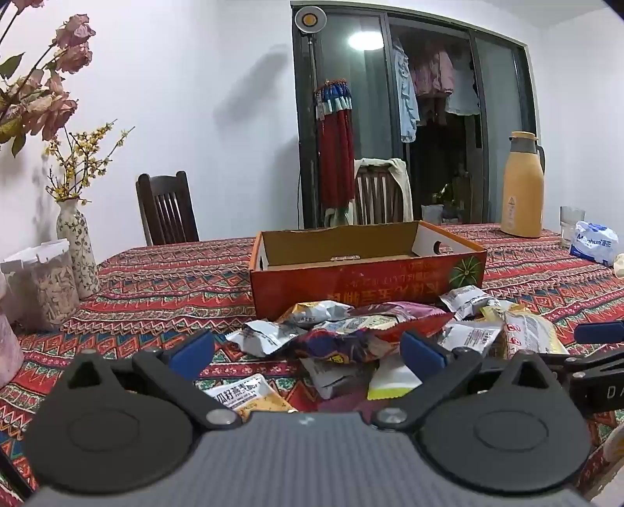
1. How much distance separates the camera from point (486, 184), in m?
Close to 2.210 meters.
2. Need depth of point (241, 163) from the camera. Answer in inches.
It's about 75.5 inches away.
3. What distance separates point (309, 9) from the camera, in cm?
Around 124.9 centimeters.
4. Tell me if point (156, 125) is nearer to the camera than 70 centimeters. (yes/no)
no
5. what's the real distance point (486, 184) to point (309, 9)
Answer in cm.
They're about 202.7 centimeters apart.
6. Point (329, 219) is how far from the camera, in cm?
179.7 centimeters from the camera.
